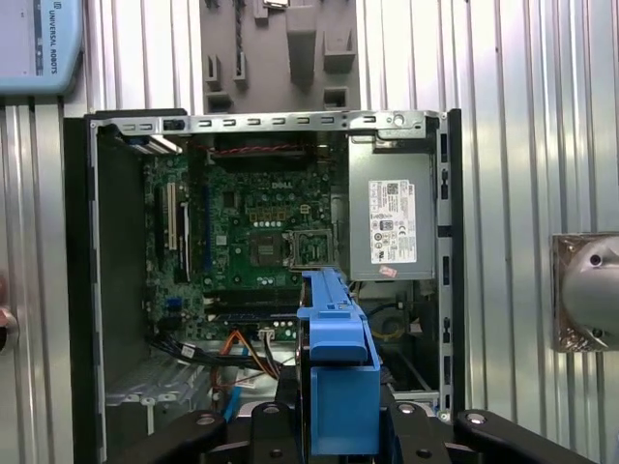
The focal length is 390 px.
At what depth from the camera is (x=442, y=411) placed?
1.152 ft

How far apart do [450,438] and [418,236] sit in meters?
0.262

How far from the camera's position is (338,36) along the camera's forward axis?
1.671ft

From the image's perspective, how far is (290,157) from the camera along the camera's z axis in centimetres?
37.2

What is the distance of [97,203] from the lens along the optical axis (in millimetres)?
349

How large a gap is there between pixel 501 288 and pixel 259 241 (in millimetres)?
334

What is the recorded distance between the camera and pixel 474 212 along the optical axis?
1.712 ft

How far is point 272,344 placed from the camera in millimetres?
490

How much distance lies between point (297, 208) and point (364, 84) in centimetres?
19.3

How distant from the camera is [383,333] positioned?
507 millimetres

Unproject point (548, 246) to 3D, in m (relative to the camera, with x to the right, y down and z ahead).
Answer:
(0.331, 0.015, 0.521)

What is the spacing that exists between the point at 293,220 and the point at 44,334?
1.237 ft

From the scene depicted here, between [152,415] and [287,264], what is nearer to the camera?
[152,415]

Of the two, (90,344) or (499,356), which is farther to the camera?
(499,356)

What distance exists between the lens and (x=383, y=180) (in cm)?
35.8

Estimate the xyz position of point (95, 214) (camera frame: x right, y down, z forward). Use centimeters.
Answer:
(-19.4, -2.0, 34.9)

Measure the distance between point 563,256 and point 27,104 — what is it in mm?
754

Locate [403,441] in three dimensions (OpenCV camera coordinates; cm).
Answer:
(2.4, 5.2, 9.6)

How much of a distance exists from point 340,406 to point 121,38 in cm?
57.8

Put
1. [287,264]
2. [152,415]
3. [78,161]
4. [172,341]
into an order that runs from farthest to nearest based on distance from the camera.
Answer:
[287,264] > [172,341] > [152,415] > [78,161]

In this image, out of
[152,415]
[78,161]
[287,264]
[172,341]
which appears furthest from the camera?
[287,264]

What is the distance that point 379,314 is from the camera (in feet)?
1.667

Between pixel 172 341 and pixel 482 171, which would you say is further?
pixel 482 171
